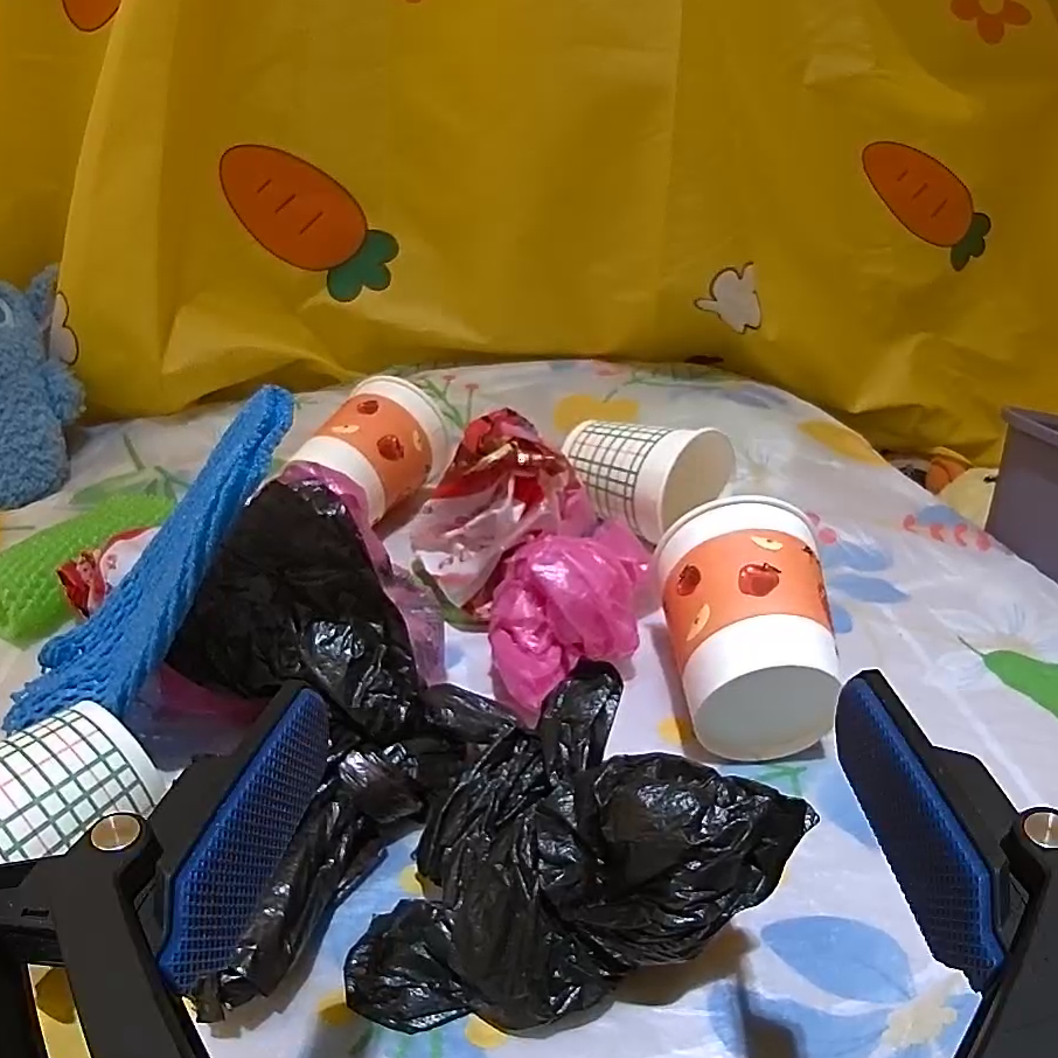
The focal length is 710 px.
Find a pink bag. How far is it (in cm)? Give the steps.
Pixel: (562, 601)
Endpoints: (488, 621), (638, 621)
Size in the image = 638 - 488 = 150 px
Actual size ~ 5.6 cm
Distance from the camera = focal length * actual size / size in the image = 710 * 5.6 / 150 = 26.5 cm
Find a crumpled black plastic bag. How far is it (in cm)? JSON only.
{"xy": [578, 877], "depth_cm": 14.5}
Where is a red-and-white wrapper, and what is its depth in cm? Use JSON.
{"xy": [493, 485], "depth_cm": 30.6}
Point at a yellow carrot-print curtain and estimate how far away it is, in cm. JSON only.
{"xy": [591, 48], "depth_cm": 41.3}
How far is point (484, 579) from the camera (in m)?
0.295
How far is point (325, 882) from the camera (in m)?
0.166
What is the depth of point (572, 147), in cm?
45.8
